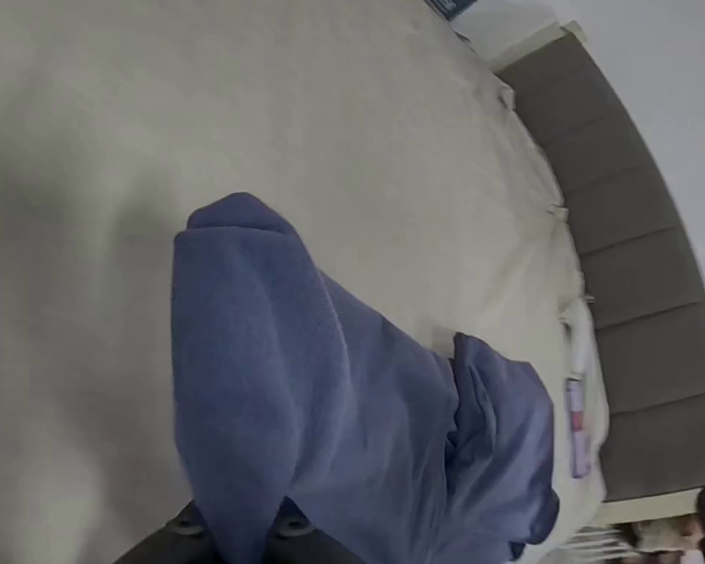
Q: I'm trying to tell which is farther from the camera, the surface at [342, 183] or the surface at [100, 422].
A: the surface at [342, 183]
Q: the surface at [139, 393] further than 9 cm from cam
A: yes
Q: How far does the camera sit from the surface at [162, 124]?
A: ~18.0 cm
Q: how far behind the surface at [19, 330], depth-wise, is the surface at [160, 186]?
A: ~6.3 cm
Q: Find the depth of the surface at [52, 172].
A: ~13.0 cm
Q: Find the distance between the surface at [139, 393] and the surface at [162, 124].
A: ~12.9 cm
